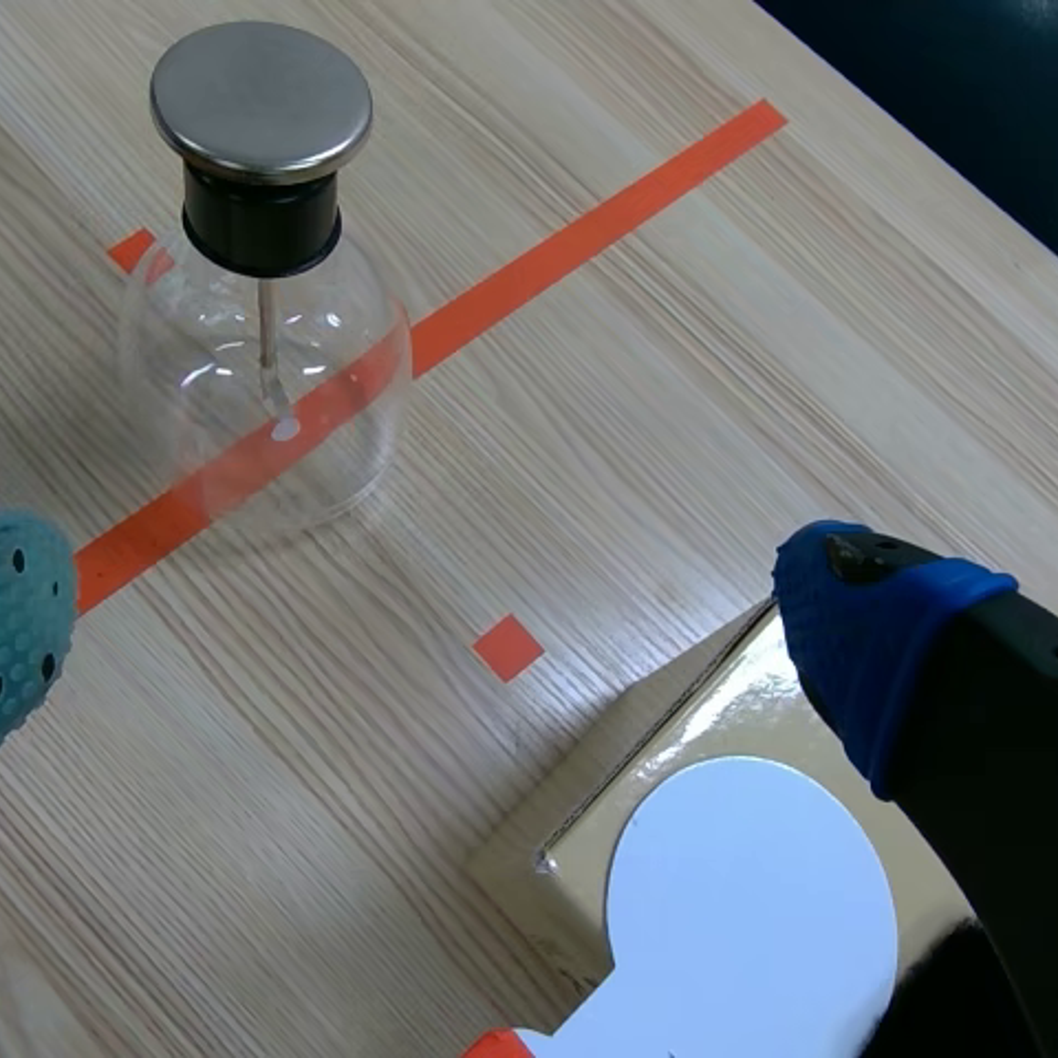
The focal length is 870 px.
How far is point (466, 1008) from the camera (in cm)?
26.6
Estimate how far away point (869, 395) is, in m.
0.399
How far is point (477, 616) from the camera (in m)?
0.318
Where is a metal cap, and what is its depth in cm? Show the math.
Position in the image: (258, 100)
Edges: (150, 103), (371, 103)
Size in pixels = 371 - 150 = 221 px
Actual size ≈ 4.8 cm
Depth = focal length · actual size / size in pixels = 870 · 4.8 / 221 = 18.9 cm
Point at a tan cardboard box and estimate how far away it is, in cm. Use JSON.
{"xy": [728, 699], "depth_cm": 21.3}
